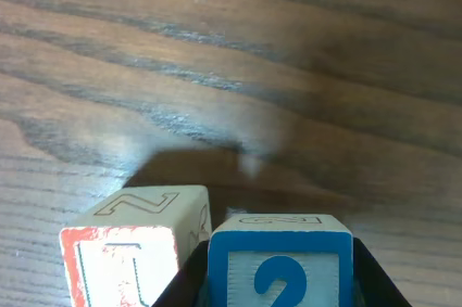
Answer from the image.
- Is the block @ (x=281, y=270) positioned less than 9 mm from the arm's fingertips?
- no
